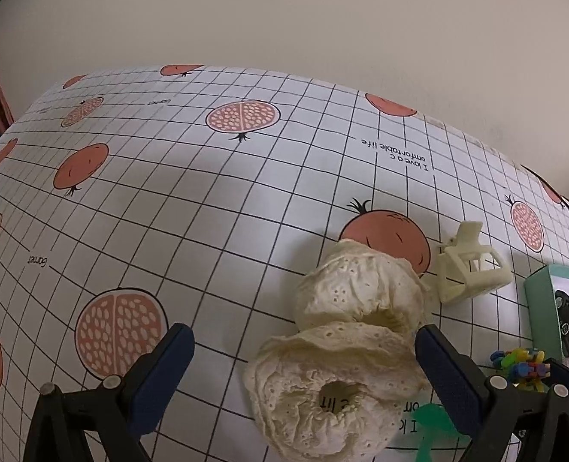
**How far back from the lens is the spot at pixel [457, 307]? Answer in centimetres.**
14.5

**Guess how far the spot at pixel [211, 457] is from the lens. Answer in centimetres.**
9.4

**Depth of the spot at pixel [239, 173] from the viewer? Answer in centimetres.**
19.5

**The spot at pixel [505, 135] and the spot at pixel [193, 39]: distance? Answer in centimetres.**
48.7

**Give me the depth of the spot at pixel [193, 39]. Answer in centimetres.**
29.7

